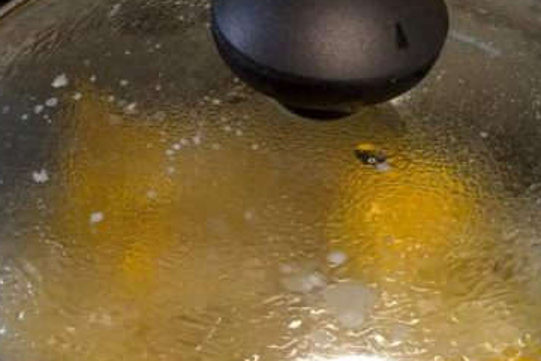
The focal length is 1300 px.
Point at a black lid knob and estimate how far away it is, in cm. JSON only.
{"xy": [330, 23], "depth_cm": 28.0}
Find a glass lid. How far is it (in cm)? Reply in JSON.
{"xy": [312, 232], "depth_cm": 30.3}
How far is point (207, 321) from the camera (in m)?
0.29
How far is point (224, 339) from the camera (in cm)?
29.2
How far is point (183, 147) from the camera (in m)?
0.32
